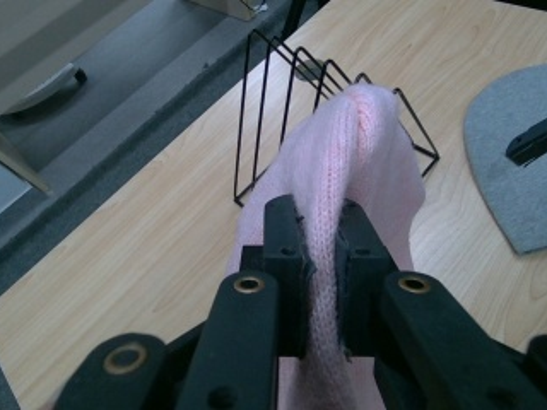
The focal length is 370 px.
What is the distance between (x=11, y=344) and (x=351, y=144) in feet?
1.622

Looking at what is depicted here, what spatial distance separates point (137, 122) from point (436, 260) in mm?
1379

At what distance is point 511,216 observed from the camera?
0.370 meters

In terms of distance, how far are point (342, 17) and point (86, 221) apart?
503mm

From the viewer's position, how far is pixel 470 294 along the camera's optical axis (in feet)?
1.135

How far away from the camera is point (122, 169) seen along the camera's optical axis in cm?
137.1

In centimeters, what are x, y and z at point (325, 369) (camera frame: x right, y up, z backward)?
(1.2, -3.8, -8.5)

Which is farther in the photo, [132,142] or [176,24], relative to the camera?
[176,24]

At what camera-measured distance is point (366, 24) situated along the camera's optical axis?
1.914 feet

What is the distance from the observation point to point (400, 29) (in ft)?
1.834

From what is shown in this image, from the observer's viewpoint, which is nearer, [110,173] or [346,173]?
[346,173]

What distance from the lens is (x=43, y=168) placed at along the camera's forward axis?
1472 mm

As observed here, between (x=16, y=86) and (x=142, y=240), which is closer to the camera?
(x=142, y=240)

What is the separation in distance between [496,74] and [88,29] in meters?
1.263

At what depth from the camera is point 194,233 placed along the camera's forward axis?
1.478 feet

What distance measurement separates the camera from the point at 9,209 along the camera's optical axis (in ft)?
4.313

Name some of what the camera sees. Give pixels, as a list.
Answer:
- knit fabric [354,146]
- wire rack [293,94]

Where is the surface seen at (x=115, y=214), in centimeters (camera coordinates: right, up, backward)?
(-21.1, -1.3, -49.4)
